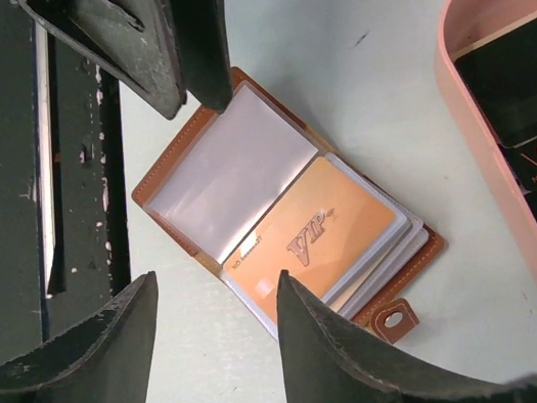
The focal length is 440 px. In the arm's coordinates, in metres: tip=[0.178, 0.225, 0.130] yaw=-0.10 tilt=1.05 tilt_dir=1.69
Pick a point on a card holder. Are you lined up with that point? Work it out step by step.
Card holder: at (206, 214)
Where the gripper would land, going straight down: (289, 285)
Gap right in the image ≈ -0.046 m
Gap up in the image ≈ 0.043 m
Image right, in the arm's axes = (cos(yaw), sin(yaw)) = (cos(-0.10), sin(-0.10)) = (0.995, -0.100)
Image up, in the arm's axes = (-sin(yaw), cos(yaw)) = (0.100, 0.995)
Move = gap right × image right + gap up × image up = -0.046 × (0.995, -0.100) + 0.043 × (0.100, 0.995) = (-0.041, 0.047) m
New position = tip + move = (0.178, 0.225) + (-0.041, 0.047) = (0.137, 0.272) m
Distance to move = √((-0.041)² + 0.047²) = 0.062 m
Lined up (within 0.02 m)? 0.062 ≥ 0.02, so no
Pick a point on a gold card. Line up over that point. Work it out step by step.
Gold card: at (329, 219)
Where the gripper would land, going straight down: (289, 285)
Gap right in the image ≈ 0.027 m
Gap up in the image ≈ 0.035 m
Image right, in the arm's axes = (cos(yaw), sin(yaw)) = (cos(-0.10), sin(-0.10)) = (0.995, -0.100)
Image up, in the arm's axes = (-sin(yaw), cos(yaw)) = (0.100, 0.995)
Move = gap right × image right + gap up × image up = 0.027 × (0.995, -0.100) + 0.035 × (0.100, 0.995) = (0.030, 0.032) m
New position = tip + move = (0.178, 0.225) + (0.030, 0.032) = (0.208, 0.257) m
Distance to move = √(0.030² + 0.032²) = 0.044 m
Lined up before moving (within 0.02 m)? 0.044 ≥ 0.02, so no
